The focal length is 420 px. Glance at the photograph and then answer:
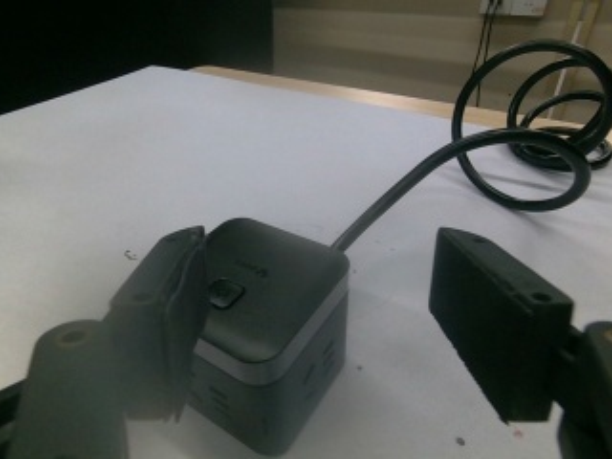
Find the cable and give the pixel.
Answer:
(414, 182)

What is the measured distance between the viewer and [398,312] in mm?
209

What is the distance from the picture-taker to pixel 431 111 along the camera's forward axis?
1.527 feet

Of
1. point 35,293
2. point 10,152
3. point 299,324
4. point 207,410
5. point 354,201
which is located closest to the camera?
point 299,324

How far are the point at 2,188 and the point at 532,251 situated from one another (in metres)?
0.390

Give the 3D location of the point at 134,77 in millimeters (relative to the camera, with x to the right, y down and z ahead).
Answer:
(-241, -214, 570)

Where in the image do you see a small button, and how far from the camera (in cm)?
(226, 291), 14.0 cm

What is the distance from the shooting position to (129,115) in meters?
0.451

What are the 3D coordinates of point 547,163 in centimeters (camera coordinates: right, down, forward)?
(17.7, -4.8, 31.3)

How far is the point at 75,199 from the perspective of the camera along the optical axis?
1.008ft

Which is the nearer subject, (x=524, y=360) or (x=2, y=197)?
(x=524, y=360)

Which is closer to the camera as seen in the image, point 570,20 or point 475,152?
point 475,152

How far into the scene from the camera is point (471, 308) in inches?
3.34

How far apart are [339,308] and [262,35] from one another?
1.534 meters

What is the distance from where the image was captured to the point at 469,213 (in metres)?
0.276

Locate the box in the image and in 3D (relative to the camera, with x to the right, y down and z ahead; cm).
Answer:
(268,318), at (-1.2, 2.8, 13.0)

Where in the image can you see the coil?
(553, 119)

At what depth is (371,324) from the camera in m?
0.203

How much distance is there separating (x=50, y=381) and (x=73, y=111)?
19.61 inches

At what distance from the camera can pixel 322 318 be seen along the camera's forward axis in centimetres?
14.3

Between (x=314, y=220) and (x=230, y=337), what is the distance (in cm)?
15.7
